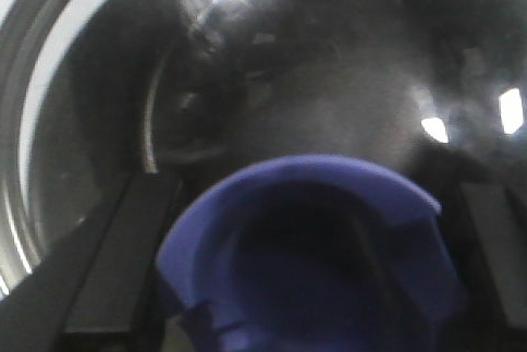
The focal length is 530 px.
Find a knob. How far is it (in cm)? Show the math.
Pixel: (306, 229)
Edges: (158, 268), (454, 268)
Size in pixels = 454 - 158 = 296 px
Real size: about 5.0 cm
Distance from the camera = focal length * real size / size in pixels = 530 * 5.0 / 296 = 9.0 cm
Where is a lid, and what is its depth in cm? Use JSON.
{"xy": [294, 57], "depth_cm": 21.9}
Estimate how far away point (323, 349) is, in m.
0.093
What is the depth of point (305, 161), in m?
0.095
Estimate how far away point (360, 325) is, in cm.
9.4
